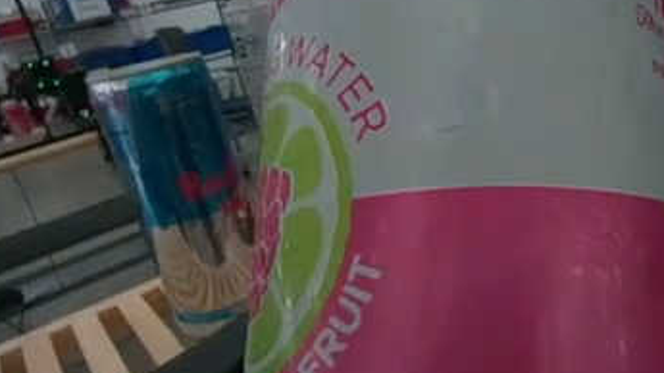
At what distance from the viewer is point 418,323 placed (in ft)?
0.207

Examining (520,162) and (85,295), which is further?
(85,295)

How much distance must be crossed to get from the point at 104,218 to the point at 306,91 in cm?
265.5

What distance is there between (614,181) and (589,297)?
0.55 inches

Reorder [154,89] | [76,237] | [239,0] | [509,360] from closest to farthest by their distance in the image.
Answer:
1. [509,360]
2. [154,89]
3. [239,0]
4. [76,237]

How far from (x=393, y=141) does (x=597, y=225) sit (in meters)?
0.025

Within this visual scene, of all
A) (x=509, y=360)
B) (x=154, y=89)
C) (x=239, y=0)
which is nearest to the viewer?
(x=509, y=360)

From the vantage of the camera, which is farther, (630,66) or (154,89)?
(154,89)

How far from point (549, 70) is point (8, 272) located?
8.814 ft

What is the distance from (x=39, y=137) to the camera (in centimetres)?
258.5

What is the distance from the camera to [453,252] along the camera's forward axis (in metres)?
0.064

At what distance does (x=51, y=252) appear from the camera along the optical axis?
2492mm

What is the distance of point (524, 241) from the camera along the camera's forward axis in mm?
63

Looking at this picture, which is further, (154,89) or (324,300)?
(154,89)

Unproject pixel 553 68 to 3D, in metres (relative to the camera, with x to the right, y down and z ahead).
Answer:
(0.026, -0.014, 0.070)

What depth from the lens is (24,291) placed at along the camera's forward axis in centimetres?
264.2

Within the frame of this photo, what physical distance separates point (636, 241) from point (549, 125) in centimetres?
1.6

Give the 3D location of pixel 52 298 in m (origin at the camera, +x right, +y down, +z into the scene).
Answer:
(-1.100, 0.456, 2.643)

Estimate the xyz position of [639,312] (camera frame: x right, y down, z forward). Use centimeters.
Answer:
(3.3, 1.3, 6.1)

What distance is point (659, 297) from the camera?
63 millimetres

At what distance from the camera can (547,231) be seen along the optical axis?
0.208 ft

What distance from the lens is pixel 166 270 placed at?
30.5 cm

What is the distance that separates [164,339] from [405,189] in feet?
0.977
